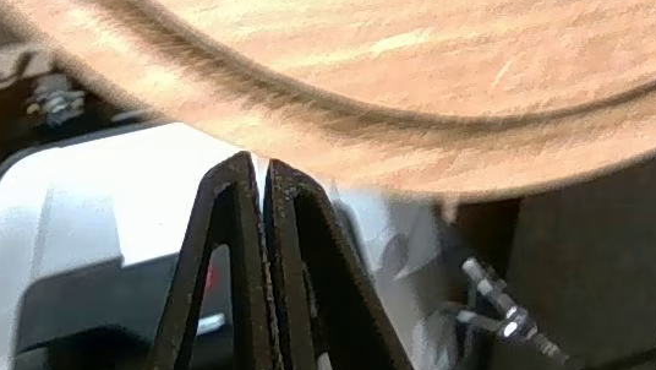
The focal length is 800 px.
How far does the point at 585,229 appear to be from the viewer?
2.572ft

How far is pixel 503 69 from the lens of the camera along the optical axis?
21.2 centimetres

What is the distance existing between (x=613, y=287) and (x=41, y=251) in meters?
0.513

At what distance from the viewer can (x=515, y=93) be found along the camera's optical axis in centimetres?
21.6

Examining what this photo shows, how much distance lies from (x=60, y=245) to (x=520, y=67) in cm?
40.2

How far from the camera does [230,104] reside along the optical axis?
0.179 meters

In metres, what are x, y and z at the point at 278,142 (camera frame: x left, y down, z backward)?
(0.012, -0.010, -0.185)

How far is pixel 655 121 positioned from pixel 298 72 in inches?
4.36

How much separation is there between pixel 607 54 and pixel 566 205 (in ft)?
1.967

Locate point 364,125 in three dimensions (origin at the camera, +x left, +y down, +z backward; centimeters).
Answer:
(-0.8, -1.4, -19.6)

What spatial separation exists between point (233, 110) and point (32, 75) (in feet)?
2.055

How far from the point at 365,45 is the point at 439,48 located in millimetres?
21

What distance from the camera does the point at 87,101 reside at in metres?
0.556

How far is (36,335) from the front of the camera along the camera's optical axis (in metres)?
0.550

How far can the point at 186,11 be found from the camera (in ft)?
0.552

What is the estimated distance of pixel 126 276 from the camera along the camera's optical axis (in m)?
0.572

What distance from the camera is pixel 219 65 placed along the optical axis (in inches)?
6.90

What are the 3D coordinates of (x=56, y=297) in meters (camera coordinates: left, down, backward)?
(0.196, 0.080, -0.546)
